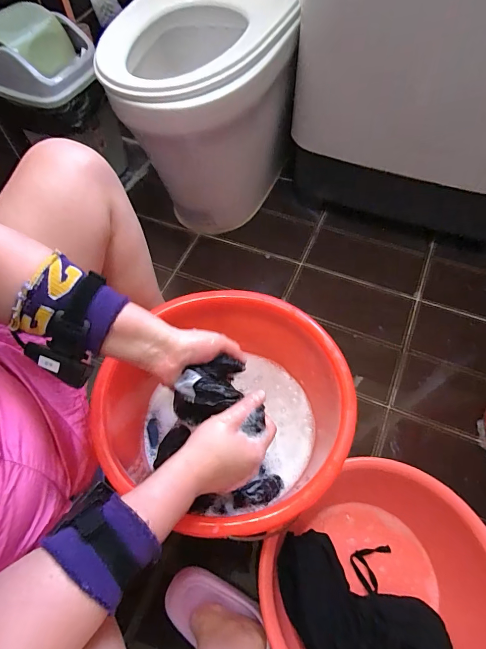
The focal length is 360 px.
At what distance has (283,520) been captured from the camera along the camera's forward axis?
40.9 centimetres

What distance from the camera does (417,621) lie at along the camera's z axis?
1.732 feet

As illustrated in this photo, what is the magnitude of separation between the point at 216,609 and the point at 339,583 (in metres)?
0.200

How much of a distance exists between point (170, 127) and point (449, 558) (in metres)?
0.875

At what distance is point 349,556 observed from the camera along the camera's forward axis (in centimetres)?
62.3

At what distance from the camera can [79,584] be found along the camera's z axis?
262mm

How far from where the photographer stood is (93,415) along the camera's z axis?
47.1 centimetres

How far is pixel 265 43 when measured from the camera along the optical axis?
737mm

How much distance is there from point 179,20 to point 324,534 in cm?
115.0

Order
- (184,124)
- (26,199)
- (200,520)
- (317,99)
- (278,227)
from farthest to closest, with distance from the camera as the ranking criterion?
(278,227), (317,99), (184,124), (26,199), (200,520)

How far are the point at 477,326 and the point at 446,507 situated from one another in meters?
0.490

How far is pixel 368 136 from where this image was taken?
35.18 inches

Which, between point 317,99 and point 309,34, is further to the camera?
point 317,99

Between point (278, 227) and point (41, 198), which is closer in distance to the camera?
point (41, 198)

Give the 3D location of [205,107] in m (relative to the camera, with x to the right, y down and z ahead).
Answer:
(-0.070, -0.387, 0.685)

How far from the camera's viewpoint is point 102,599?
0.265 metres

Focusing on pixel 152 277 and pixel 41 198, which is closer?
pixel 41 198

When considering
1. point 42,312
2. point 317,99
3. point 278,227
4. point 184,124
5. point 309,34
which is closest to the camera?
point 42,312

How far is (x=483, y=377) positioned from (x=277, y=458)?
0.526 metres

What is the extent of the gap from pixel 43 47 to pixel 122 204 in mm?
759

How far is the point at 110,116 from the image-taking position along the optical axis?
1009 mm

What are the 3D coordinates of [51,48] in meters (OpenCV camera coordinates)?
(-0.498, -0.709, 0.980)

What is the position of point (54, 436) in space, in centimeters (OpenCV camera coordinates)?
(-23.2, 13.8, 42.8)
